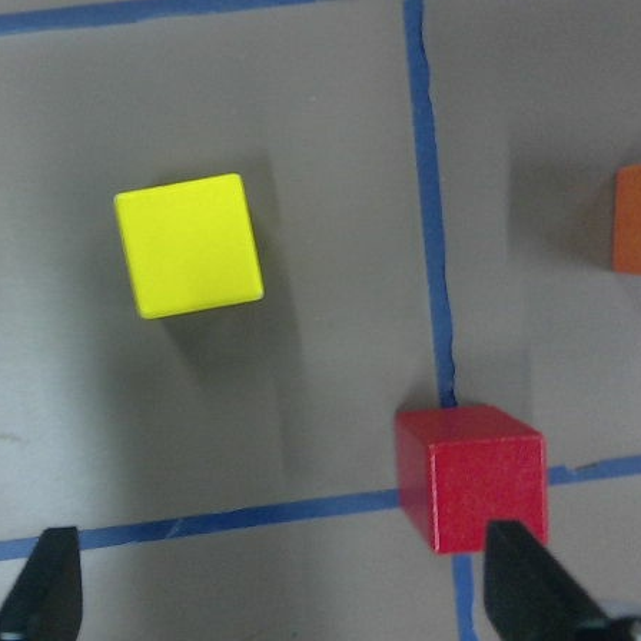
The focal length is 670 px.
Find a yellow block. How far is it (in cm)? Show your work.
Position in the image: (188, 233)
Opposite edges: (125, 258), (252, 235)
Span in the image = √((252 − 125)² + (258 − 235)²) = 129 px
Physical span ≈ 5.4 cm
Distance = focal length × physical span ÷ span in the image = 670 × 5.4 ÷ 129 = 28.0 cm
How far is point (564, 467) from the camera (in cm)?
35.2
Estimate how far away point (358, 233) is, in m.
0.329
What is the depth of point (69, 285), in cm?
32.8
